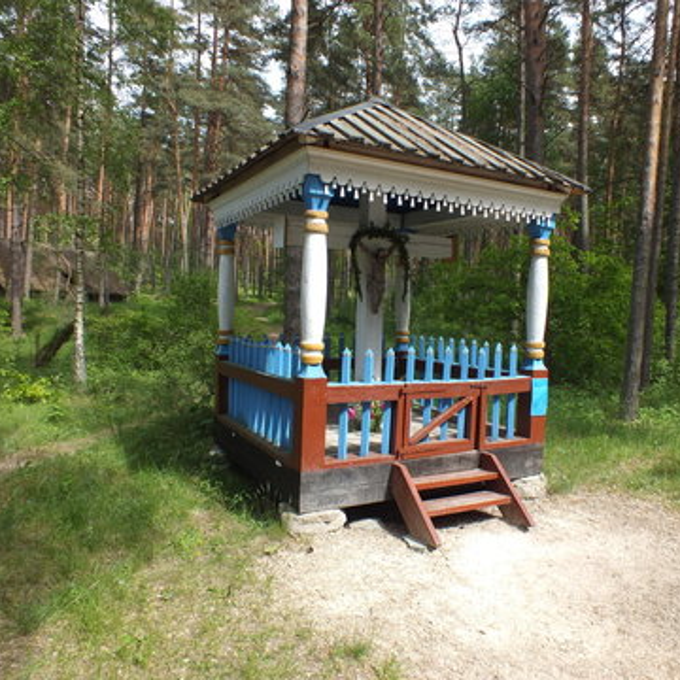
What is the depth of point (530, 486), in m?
5.457
